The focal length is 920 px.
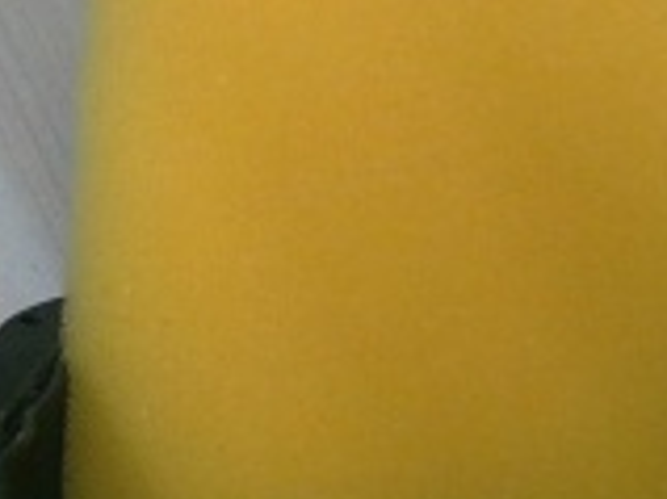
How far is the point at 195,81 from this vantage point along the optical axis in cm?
7.8

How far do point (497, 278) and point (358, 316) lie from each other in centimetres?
1.2

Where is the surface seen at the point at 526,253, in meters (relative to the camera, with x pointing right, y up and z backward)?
(0.016, 0.000, -0.076)

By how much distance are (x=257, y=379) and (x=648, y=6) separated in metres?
0.045

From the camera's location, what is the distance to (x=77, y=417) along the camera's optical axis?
0.080 metres

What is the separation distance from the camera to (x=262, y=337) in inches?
3.01

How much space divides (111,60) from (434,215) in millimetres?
31

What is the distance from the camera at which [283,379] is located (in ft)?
0.250

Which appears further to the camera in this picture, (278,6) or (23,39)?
(23,39)

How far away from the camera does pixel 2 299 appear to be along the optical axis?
17.2cm

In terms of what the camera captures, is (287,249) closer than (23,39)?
Yes

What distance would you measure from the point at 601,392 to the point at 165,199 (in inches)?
1.57

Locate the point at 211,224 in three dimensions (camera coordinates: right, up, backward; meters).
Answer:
(-0.010, 0.002, -0.077)

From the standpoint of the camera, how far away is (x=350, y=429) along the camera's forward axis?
0.076 m

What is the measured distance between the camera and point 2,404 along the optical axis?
0.235ft

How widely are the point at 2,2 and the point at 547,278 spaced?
147 mm

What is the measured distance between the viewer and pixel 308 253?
0.252ft

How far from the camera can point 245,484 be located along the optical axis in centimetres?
7.6

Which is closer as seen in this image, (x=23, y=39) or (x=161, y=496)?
(x=161, y=496)

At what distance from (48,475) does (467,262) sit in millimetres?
39

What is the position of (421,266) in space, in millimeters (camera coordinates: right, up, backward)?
(7, -1, -76)
